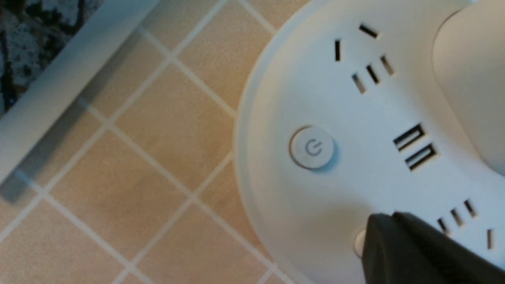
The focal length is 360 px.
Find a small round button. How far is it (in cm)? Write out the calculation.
Location: (311, 147)
Edge pixels: (291, 140), (333, 154)
Span in the image = √((333 - 291)² + (154 - 140)²) = 44 px
Actual span ≈ 1.6 cm
Distance from the camera = focal length · actual span / span in the image = 360 · 1.6 / 44 = 13.1 cm
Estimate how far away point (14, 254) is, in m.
0.148
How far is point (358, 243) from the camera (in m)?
0.131
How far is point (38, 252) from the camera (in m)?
0.149
